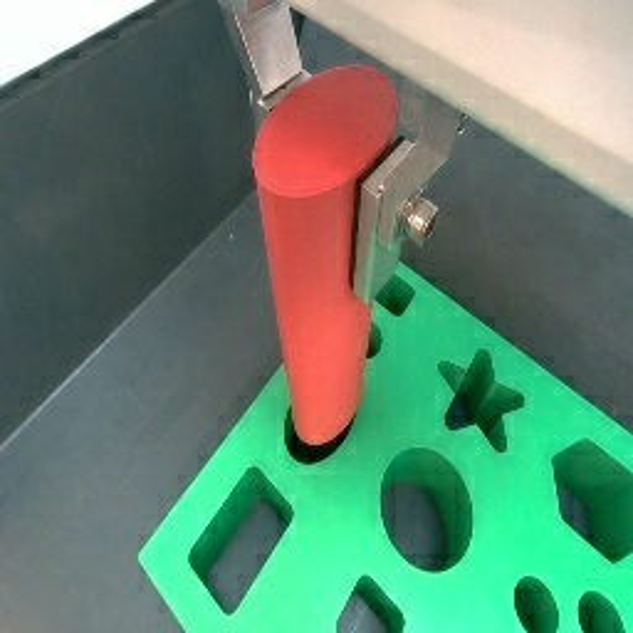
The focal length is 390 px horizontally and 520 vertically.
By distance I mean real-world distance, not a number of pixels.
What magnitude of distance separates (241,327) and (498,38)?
288 mm

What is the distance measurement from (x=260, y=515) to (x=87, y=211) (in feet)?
0.70

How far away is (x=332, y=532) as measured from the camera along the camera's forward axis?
214 millimetres

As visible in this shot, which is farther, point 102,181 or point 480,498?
point 102,181

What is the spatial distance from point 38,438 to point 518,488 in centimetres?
33.4

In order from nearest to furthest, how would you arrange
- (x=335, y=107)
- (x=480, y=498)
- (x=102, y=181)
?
1. (x=335, y=107)
2. (x=480, y=498)
3. (x=102, y=181)

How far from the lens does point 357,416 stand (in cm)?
24.6

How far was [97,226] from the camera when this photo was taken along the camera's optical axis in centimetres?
30.1

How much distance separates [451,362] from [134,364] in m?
0.25

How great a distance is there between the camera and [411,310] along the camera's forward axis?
28.4 cm

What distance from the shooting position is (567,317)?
11.73 inches

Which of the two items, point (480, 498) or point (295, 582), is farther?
point (480, 498)

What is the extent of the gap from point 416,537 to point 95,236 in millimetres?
292

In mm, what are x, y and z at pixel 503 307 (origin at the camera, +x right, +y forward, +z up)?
(162, 320, 5)

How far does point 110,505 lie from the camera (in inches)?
10.54

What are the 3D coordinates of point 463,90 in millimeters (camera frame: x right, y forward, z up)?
(30, 75, 33)

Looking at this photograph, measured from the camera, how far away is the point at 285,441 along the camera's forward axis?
244 mm

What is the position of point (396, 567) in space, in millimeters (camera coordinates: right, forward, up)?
(47, 206, -101)

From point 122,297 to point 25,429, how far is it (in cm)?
10.3

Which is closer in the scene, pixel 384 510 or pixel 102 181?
pixel 384 510

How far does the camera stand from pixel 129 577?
247mm

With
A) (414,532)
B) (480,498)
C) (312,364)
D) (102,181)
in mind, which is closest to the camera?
(312,364)

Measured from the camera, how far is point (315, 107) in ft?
0.38
